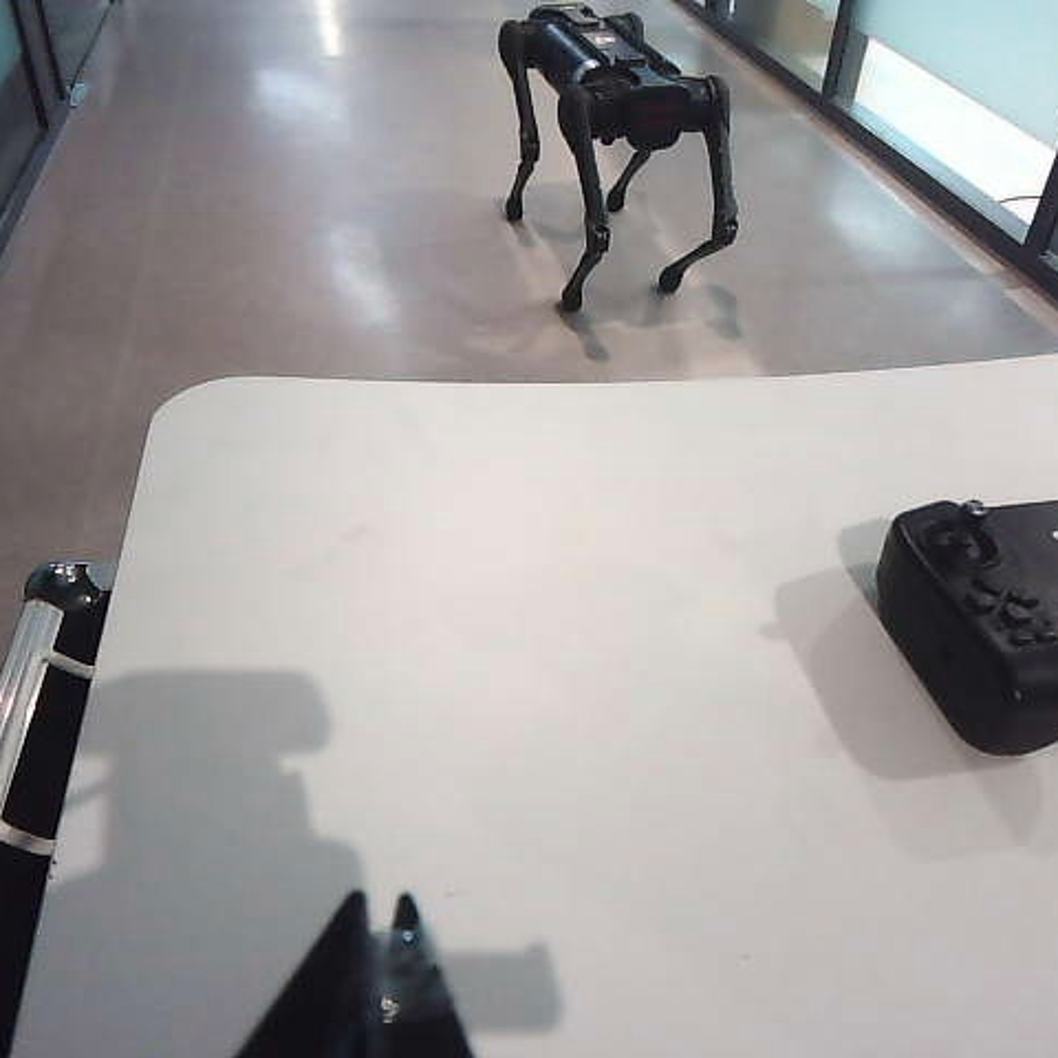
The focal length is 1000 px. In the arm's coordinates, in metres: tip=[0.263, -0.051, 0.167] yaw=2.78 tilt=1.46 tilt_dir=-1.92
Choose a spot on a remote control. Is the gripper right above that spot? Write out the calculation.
Remote control: at (1017, 607)
Going straight down, the gripper lands: below the picture
Gap right in the picture: about 0.198 m
Gap up in the picture: about 0.230 m
Picture right, in the arm's axes = (cos(yaw), sin(yaw)) = (cos(2.78), sin(2.78)) = (-0.935, 0.354)
Picture up, in the arm's axes = (-sin(yaw), cos(yaw)) = (-0.354, -0.935)
Move = gap right * picture right + gap up * picture up = 0.198 * (-0.935, 0.354) + 0.230 * (-0.354, -0.935) = (-0.267, -0.145) m
Target = tip + move = (0.263, -0.051) + (-0.267, -0.145) = (-0.004, -0.196) m
Length of the move = sqrt((-0.267)^2 + (-0.145)^2) = 0.304 m
Lined up (within 0.02 m)? 0.304 >= 0.02, so no
